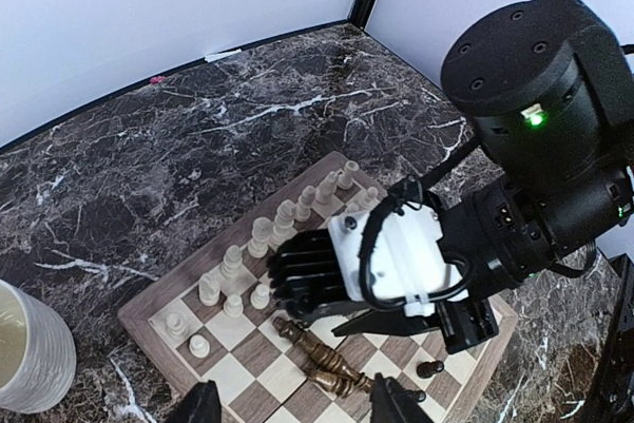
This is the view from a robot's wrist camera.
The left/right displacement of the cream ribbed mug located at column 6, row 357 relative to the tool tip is 24.6 cm left.
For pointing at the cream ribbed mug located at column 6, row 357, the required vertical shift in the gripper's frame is down.
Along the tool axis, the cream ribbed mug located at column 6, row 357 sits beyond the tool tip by 9.2 cm.
